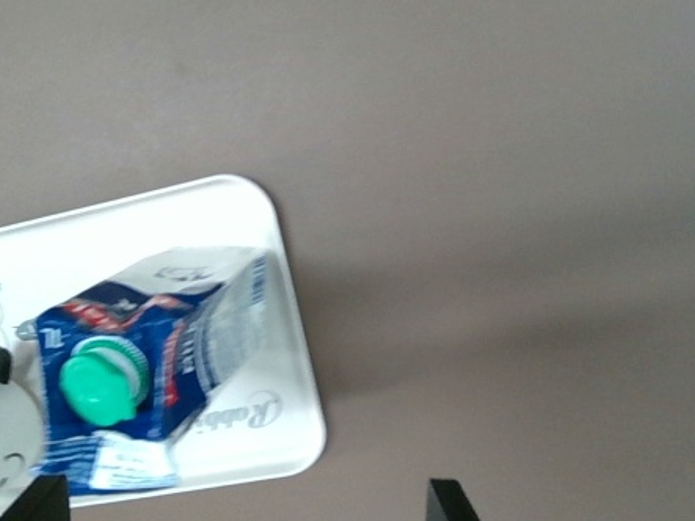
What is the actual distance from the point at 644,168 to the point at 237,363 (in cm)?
28.3

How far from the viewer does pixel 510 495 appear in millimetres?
443

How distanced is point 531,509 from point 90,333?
34.8 cm

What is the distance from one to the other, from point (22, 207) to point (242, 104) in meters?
0.179

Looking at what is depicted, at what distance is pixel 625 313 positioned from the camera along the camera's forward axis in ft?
1.372

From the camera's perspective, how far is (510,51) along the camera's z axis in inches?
15.50

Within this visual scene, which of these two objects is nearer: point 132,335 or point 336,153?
point 132,335

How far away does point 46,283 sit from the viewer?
1.408 feet

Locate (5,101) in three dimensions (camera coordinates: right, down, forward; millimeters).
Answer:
(-242, -113, 410)

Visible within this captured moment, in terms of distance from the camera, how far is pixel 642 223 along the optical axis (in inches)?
16.07

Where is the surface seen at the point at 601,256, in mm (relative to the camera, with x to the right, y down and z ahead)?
(166, -2, 413)

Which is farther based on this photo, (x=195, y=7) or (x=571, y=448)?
(x=571, y=448)

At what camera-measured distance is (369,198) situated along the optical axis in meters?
0.412

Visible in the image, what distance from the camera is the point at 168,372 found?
0.239 m

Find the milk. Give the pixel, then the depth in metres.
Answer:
[140, 375], 0.231 metres

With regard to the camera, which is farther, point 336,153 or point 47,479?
point 336,153

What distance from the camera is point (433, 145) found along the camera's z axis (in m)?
0.405

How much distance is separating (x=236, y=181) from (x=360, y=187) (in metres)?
0.083
